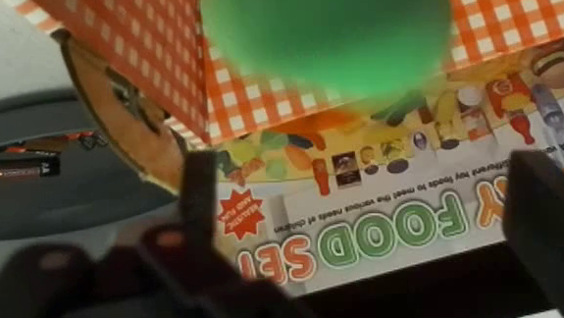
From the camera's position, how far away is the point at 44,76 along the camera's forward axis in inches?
16.67

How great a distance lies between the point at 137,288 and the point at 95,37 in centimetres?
11.0

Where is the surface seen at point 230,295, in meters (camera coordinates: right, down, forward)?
(-0.007, 0.019, 0.101)

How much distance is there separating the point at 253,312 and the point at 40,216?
0.519m

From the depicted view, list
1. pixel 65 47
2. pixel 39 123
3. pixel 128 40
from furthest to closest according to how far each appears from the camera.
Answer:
pixel 39 123
pixel 128 40
pixel 65 47

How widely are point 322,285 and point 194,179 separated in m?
0.257

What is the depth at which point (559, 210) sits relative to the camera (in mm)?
144

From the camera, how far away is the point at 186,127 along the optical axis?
28.0 cm

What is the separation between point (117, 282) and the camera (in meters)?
0.118

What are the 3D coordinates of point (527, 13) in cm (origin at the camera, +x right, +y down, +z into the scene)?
(9.8, -5.9, 29.5)

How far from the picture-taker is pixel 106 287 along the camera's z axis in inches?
4.62

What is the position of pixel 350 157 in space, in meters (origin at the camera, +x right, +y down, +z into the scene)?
(0.037, -0.001, 0.398)

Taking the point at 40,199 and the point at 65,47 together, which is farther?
the point at 40,199

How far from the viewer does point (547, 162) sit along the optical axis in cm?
15.9

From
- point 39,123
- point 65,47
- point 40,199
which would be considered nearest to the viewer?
point 65,47

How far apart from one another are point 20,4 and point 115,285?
9.0 cm

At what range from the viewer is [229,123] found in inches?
12.18

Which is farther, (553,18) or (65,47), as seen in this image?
(553,18)

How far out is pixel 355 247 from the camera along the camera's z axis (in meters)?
0.391

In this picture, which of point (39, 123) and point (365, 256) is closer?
point (365, 256)

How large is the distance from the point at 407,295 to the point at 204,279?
1.133 ft

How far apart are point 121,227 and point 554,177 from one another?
1.731ft

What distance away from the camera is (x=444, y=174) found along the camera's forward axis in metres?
0.388
